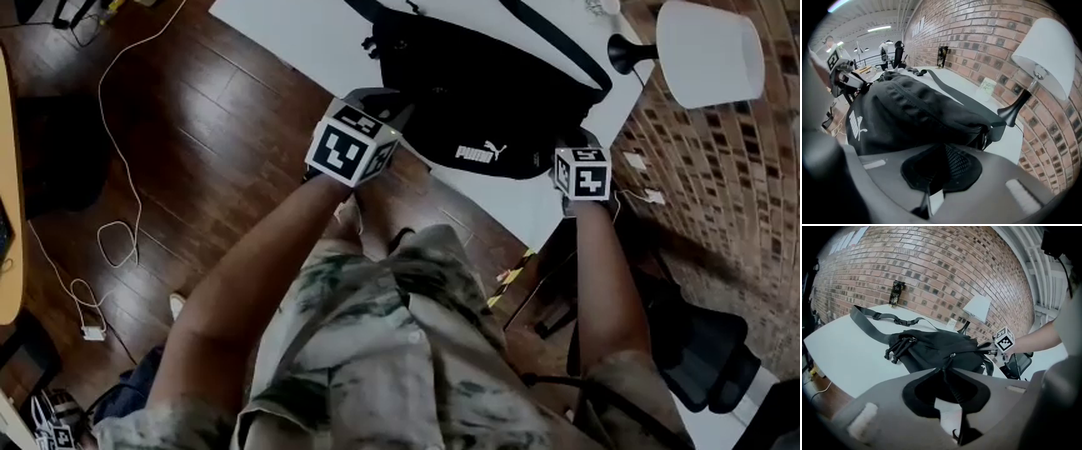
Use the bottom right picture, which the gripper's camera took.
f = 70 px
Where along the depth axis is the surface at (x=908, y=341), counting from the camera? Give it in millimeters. 136
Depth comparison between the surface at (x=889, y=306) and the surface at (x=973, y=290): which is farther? surface at (x=973, y=290)
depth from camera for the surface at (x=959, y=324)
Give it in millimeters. 672
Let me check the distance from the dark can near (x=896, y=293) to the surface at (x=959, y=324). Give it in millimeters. 620
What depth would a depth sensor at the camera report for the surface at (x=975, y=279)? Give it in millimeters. 465
